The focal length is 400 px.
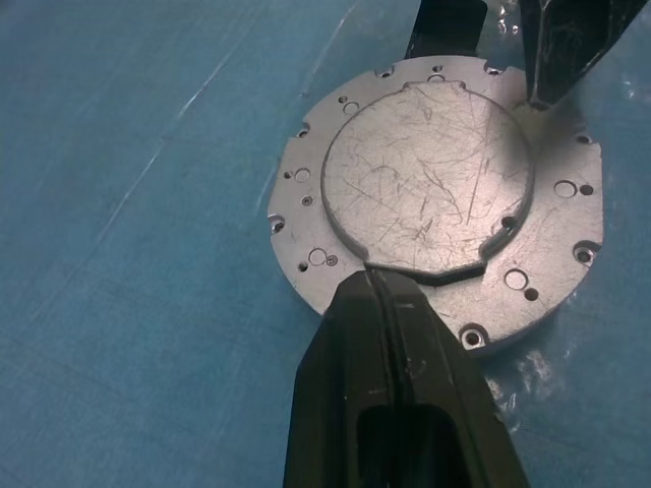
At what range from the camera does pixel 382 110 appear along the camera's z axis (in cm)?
12.5

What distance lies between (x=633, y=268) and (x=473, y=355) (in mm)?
63

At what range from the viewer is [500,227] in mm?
103

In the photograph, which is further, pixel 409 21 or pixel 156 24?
pixel 156 24

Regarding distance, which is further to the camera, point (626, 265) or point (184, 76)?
point (184, 76)

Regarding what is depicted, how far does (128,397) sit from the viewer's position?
5.93 inches

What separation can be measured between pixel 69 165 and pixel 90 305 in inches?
3.58

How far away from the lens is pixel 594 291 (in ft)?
0.402

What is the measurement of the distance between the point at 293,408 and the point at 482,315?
59 millimetres

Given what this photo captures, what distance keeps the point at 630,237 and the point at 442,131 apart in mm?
70

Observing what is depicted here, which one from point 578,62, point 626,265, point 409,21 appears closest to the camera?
point 578,62

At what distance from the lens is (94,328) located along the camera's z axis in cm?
16.7

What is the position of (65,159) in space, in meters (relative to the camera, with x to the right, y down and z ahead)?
(-0.146, -0.050, 0.219)

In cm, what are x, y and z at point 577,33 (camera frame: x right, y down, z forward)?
(6.1, -5.3, 9.6)

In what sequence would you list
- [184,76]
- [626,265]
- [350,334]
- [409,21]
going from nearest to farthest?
1. [350,334]
2. [626,265]
3. [409,21]
4. [184,76]

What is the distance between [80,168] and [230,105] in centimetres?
9.0

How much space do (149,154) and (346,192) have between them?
0.133 m

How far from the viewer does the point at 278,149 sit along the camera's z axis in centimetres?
17.9

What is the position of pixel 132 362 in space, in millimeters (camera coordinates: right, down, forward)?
(-77, 45, 156)

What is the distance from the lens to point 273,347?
143 millimetres

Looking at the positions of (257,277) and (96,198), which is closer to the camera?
(257,277)

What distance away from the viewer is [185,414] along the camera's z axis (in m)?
0.142

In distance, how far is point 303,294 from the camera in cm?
11.7
